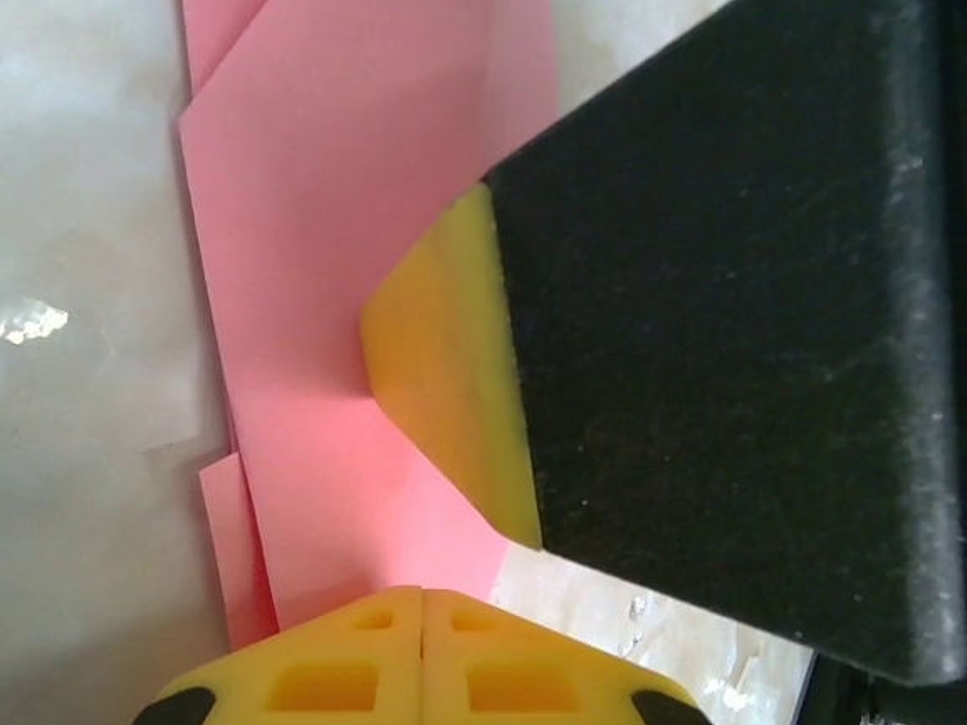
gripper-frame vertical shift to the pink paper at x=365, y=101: Up by 66 mm.
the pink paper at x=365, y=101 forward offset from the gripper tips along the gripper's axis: 47 mm.
